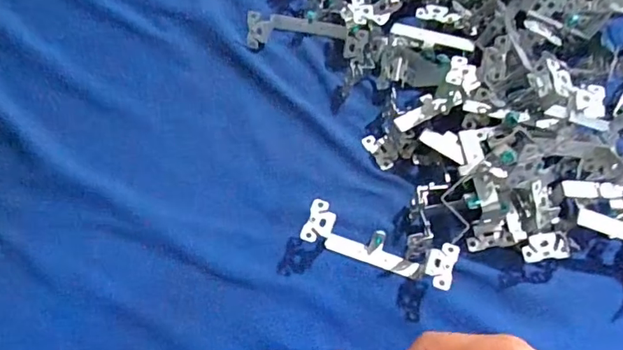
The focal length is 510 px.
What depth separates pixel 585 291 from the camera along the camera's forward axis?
14.70 inches

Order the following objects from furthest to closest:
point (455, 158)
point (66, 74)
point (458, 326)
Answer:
point (66, 74)
point (455, 158)
point (458, 326)

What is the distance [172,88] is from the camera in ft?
1.46

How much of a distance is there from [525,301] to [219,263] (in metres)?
0.22

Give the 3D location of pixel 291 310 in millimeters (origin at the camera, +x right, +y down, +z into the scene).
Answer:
(-15, 97, 353)

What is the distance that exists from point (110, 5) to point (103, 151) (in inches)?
6.40

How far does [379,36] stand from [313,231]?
192 mm

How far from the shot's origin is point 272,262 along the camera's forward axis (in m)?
0.37

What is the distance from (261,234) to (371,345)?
0.11 m

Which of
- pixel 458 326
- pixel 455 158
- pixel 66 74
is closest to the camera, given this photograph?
pixel 458 326

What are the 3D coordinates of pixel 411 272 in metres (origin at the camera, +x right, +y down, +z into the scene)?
(0.073, 0.073, 0.374)

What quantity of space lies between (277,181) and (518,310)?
0.20 m

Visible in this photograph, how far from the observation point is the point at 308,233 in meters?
0.35

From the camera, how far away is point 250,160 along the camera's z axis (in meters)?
0.41

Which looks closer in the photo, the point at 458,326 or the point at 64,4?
the point at 458,326

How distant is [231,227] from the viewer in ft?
1.27

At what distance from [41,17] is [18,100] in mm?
97

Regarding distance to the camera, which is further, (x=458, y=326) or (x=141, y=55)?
(x=141, y=55)

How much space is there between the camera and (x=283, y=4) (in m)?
0.49

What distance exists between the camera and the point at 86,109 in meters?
0.43

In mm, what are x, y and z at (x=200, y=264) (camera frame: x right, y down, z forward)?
(-83, 67, 369)

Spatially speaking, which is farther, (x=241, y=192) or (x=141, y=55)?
(x=141, y=55)

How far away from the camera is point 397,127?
1.311ft
